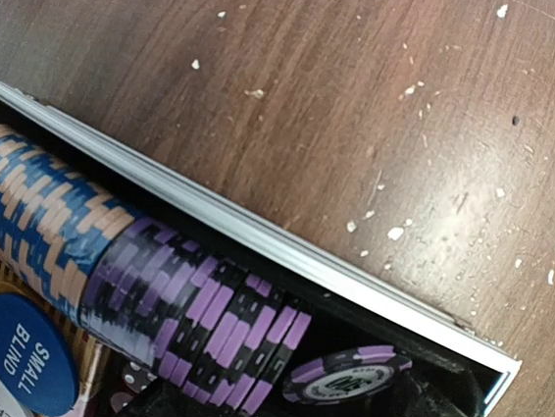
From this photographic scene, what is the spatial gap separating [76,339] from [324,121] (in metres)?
0.109

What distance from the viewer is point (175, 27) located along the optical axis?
107 mm

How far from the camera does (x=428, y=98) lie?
102mm

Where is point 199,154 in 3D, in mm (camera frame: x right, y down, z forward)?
(-27, -18, 109)

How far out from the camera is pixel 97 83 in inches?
4.36

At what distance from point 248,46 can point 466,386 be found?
0.132 m

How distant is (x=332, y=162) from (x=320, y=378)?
2.61 inches

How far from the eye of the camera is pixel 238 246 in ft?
0.274

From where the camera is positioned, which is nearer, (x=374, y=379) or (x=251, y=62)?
(x=374, y=379)

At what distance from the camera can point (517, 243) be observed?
0.103 m

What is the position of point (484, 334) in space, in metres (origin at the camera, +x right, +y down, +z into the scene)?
(0.081, 0.049, 0.106)

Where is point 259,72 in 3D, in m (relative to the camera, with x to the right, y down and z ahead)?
(-0.006, -0.046, 0.106)

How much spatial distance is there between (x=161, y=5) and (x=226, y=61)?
0.128 feet

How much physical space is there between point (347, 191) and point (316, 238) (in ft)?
0.061

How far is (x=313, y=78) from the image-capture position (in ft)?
0.345

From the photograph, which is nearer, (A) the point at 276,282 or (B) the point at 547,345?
(A) the point at 276,282

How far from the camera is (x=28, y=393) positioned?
8.5 cm

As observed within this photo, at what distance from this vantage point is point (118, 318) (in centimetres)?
6.8

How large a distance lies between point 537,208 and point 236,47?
0.422 ft

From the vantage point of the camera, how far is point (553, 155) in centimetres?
9.9
